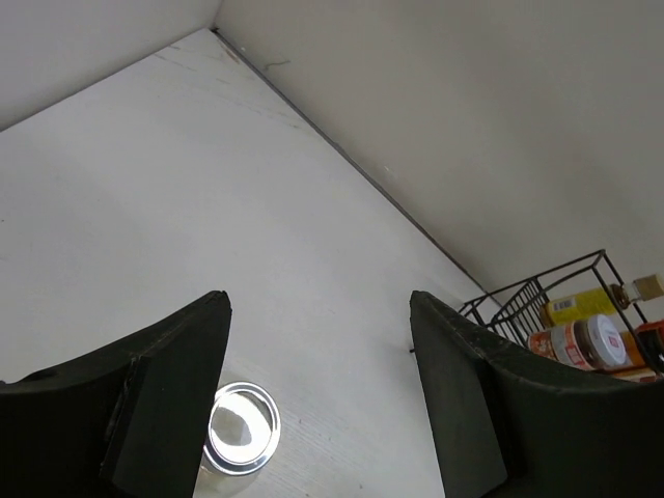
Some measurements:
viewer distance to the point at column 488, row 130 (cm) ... 61.5
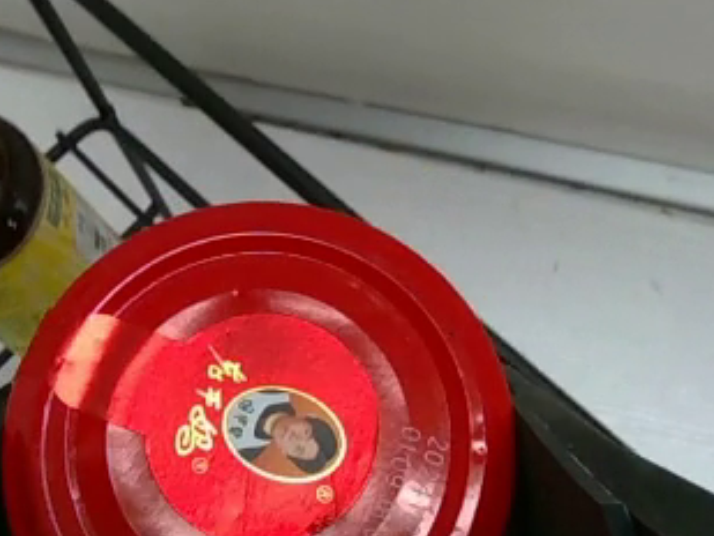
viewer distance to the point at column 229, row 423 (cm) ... 11.4
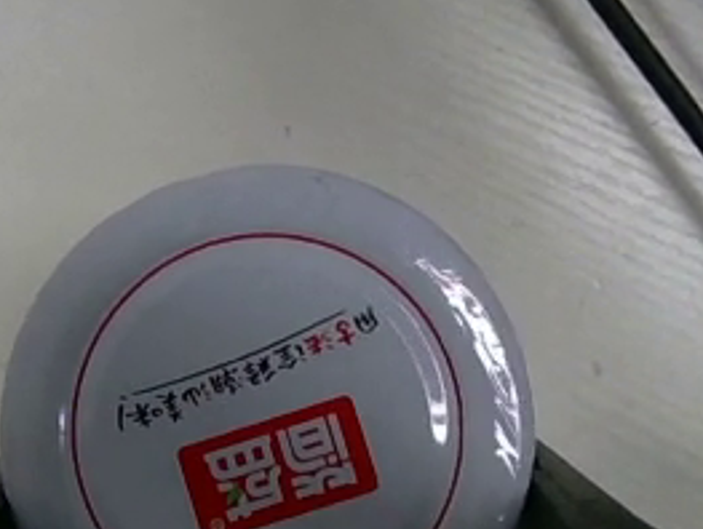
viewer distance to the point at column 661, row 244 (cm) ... 21.5
